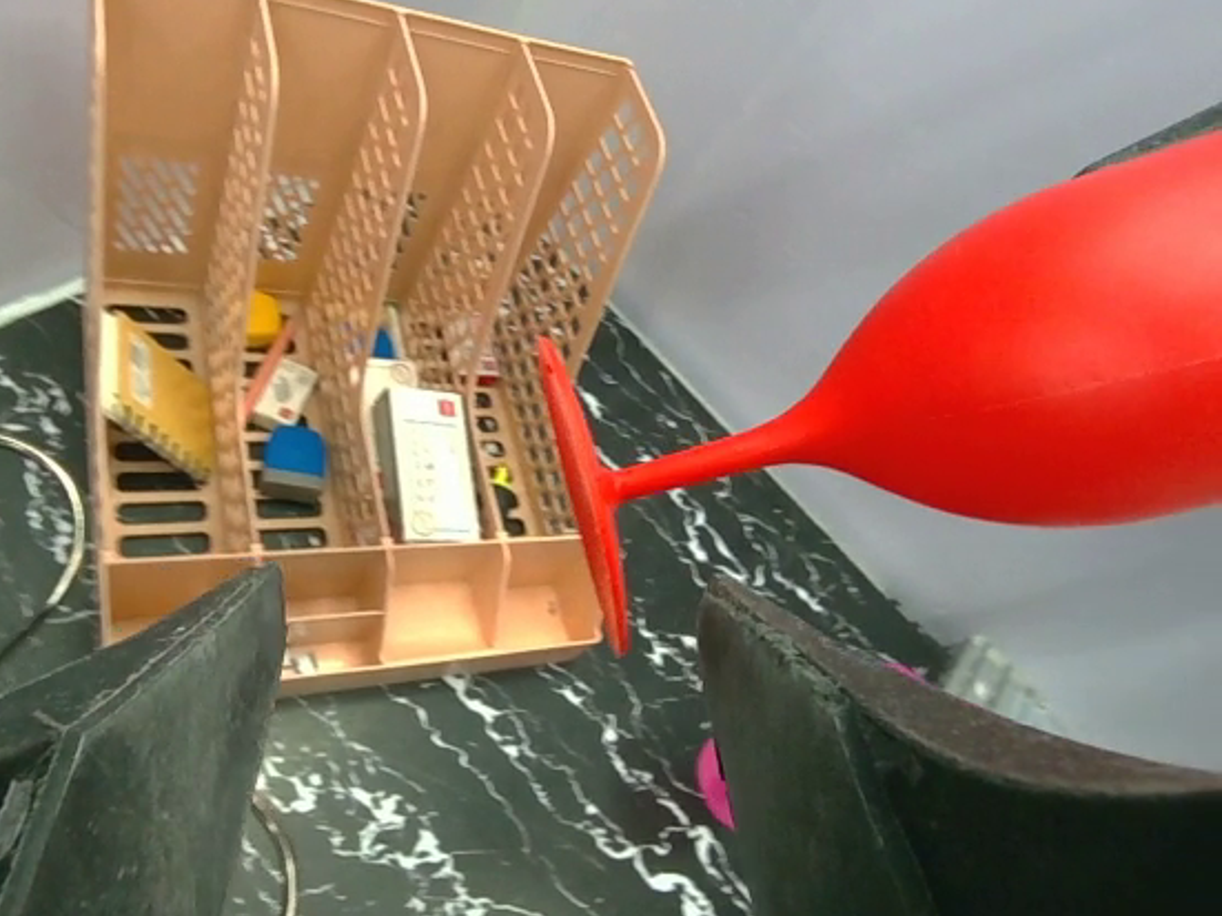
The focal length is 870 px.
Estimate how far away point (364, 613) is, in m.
0.540
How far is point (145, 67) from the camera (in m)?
0.491
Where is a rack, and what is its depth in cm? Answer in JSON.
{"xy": [347, 156], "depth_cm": 58.0}
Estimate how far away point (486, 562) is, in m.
0.588
